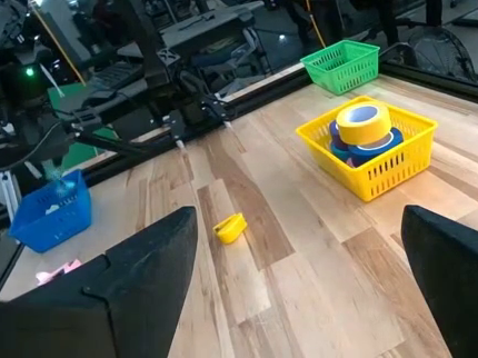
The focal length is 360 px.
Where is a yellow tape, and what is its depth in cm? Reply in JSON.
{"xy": [365, 118], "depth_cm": 42.7}
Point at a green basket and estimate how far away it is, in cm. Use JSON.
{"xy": [342, 67], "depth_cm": 66.3}
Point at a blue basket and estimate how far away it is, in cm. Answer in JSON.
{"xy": [43, 229], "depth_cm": 56.8}
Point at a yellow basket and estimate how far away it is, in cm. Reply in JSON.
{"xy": [369, 179], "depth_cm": 38.2}
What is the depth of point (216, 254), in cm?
42.2
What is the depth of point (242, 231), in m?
0.440
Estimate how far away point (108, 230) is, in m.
0.565
